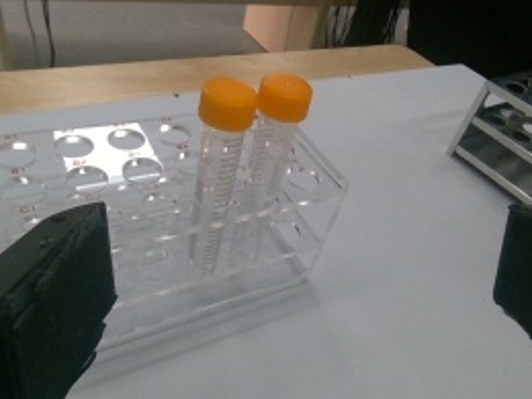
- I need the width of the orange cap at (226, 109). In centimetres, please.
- Around 1.9cm, I'd say.
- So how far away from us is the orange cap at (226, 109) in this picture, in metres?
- I'd say 0.155m.
